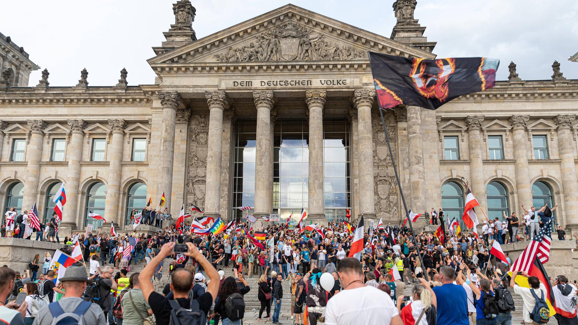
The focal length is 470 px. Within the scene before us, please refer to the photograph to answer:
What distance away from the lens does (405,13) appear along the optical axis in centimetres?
3870

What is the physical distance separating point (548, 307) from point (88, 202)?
125 ft

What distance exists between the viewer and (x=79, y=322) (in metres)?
4.56

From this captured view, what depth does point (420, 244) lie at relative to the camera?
25.1 metres

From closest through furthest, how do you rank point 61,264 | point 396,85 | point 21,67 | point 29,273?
1. point 396,85
2. point 61,264
3. point 29,273
4. point 21,67

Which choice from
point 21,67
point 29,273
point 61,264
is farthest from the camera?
point 21,67

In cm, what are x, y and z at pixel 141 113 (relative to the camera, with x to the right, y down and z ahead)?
(-1277, -427, 4040)

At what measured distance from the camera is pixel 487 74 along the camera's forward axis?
360 inches

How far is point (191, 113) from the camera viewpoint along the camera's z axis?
3838cm

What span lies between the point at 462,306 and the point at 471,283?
1.58 meters

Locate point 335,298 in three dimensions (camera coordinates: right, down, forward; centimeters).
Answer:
(45, 133, 455)

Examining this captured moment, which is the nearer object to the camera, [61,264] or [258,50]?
[61,264]

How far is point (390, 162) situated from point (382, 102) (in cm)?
2766

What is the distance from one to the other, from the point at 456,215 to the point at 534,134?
9618 mm

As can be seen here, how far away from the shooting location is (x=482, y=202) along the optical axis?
1441 inches

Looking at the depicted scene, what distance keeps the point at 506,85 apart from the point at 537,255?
99.9 ft

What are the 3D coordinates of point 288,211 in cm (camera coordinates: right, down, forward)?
(-8, 407, 3855)

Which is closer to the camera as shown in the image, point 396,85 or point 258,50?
point 396,85

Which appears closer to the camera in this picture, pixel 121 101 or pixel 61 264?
pixel 61 264

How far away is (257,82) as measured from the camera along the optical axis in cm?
3461

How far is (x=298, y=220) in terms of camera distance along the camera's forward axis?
125 feet

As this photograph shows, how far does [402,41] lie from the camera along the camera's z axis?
37160 mm

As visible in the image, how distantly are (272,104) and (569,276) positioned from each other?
21.9 metres
